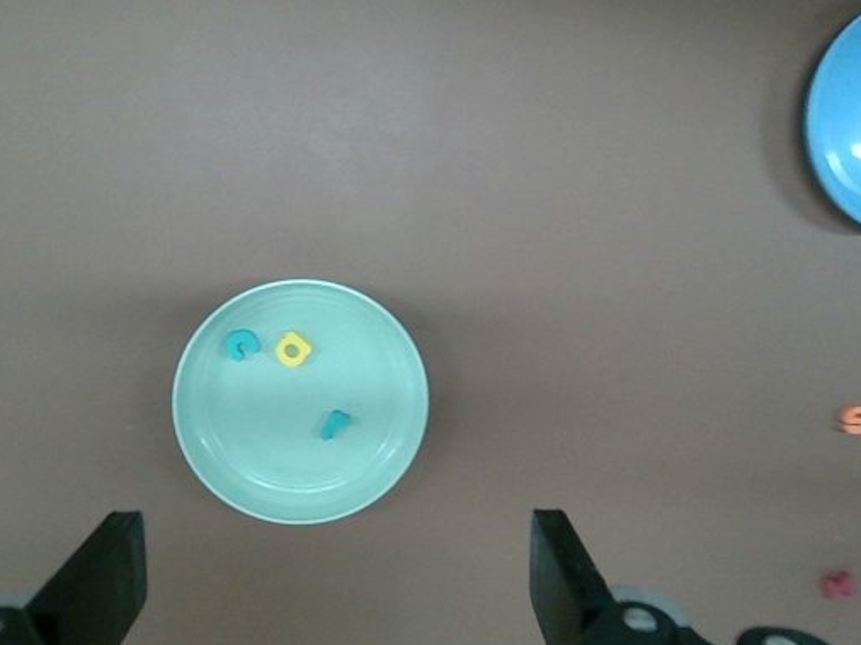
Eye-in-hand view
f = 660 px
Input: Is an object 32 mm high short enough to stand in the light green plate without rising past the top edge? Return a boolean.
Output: false
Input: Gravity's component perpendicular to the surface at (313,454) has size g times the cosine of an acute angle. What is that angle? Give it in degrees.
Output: about 2°
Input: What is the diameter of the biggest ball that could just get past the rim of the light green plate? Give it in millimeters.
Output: about 186 mm
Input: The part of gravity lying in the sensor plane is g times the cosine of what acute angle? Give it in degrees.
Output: about 76°
